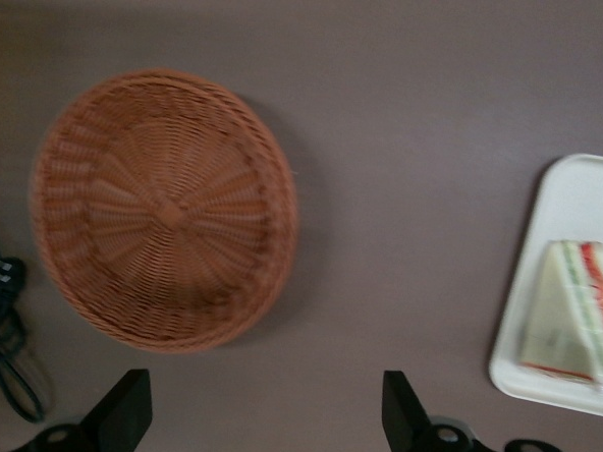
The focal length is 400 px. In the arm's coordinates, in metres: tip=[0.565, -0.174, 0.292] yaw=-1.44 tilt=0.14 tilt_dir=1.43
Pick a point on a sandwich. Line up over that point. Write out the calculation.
Sandwich: at (570, 311)
Where the gripper would land: (322, 263)
Error right in the image ~ 0.236 m
Error up in the image ~ -0.034 m
Image right, in the arm's axes = (cos(yaw), sin(yaw)) = (cos(-1.44), sin(-1.44)) = (0.130, -0.991)
Image up, in the arm's axes = (-sin(yaw), cos(yaw)) = (0.991, 0.130)
Move = error right * image right + error up * image up = 0.236 * (0.130, -0.991) + (-0.034) * (0.991, 0.130) = (-0.003, -0.238) m
New position = tip + move = (0.565, -0.174) + (-0.003, -0.238) = (0.562, -0.412) m
Length of the move = sqrt((-0.003)**2 + (-0.238)**2) = 0.238 m
Lined up before moving (within 0.02 m)? 0.238 >= 0.02, so no
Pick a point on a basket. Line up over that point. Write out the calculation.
Basket: at (165, 210)
Where the gripper would land: (322, 263)
Error right in the image ~ -0.175 m
Error up in the image ~ 0.062 m
Image right, in the arm's axes = (cos(yaw), sin(yaw)) = (cos(-1.44), sin(-1.44)) = (0.130, -0.991)
Image up, in the arm's axes = (-sin(yaw), cos(yaw)) = (0.991, 0.130)
Move = error right * image right + error up * image up = -0.175 * (0.130, -0.991) + 0.062 * (0.991, 0.130) = (0.039, 0.181) m
New position = tip + move = (0.565, -0.174) + (0.039, 0.181) = (0.604, 0.007) m
Length of the move = sqrt(0.039**2 + 0.181**2) = 0.185 m
Lined up before moving (within 0.02 m)? 0.185 >= 0.02, so no
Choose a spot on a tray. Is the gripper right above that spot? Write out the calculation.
Tray: at (582, 194)
Where the gripper would land: (322, 263)
Error right in the image ~ 0.264 m
Error up in the image ~ 0.073 m
Image right, in the arm's axes = (cos(yaw), sin(yaw)) = (cos(-1.44), sin(-1.44)) = (0.130, -0.991)
Image up, in the arm's axes = (-sin(yaw), cos(yaw)) = (0.991, 0.130)
Move = error right * image right + error up * image up = 0.264 * (0.130, -0.991) + 0.073 * (0.991, 0.130) = (0.107, -0.252) m
New position = tip + move = (0.565, -0.174) + (0.107, -0.252) = (0.672, -0.426) m
Length of the move = sqrt(0.107**2 + (-0.252)**2) = 0.274 m
Lined up (within 0.02 m)? 0.274 >= 0.02, so no
